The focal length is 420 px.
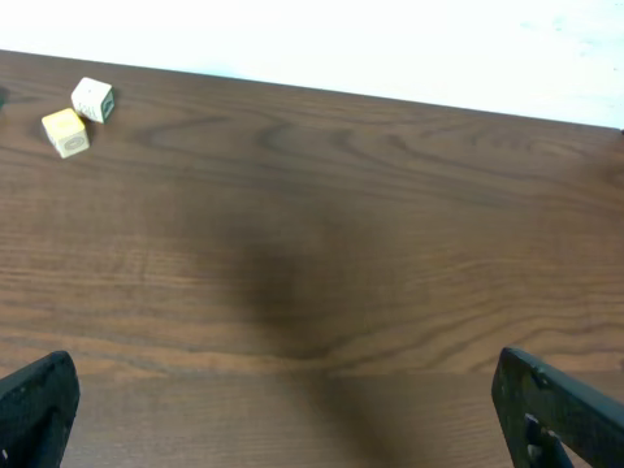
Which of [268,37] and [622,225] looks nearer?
[268,37]

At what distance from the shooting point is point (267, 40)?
18.78 inches

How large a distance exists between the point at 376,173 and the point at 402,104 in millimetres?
131

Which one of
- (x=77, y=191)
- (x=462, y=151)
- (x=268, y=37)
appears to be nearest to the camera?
(x=77, y=191)

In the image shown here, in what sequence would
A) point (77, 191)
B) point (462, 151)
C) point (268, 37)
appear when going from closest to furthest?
point (77, 191) < point (268, 37) < point (462, 151)

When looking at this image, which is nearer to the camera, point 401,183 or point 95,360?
point 95,360

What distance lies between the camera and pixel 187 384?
1.133ft

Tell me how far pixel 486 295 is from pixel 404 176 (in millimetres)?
163

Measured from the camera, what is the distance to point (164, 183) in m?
0.42

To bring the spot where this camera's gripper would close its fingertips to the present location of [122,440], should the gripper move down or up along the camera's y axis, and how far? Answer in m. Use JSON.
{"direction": "down", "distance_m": 0.125}

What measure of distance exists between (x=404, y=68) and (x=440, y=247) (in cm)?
22.8

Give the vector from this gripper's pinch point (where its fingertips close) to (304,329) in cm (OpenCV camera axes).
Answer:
(0.1, 5.5, 30.0)

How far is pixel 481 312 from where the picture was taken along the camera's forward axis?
456 millimetres

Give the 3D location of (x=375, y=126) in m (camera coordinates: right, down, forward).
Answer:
(0.079, -0.136, 0.542)

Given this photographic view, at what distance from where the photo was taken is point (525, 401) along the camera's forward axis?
87 millimetres

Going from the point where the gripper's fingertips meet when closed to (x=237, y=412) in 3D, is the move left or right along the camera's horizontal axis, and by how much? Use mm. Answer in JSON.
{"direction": "left", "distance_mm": 54}

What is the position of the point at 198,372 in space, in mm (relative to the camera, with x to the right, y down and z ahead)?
(-97, 118, 351)

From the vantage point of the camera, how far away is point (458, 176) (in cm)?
54.0

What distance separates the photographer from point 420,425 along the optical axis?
383 mm

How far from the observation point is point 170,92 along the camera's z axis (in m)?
0.48

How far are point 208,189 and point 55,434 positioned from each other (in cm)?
36.9

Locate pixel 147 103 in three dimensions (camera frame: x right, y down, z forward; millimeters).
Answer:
(-188, -150, 467)

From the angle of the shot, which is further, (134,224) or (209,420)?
(134,224)

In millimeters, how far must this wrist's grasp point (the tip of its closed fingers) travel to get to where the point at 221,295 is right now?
304

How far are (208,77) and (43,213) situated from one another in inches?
9.92

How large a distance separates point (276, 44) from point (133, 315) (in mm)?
336

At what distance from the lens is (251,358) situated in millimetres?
370
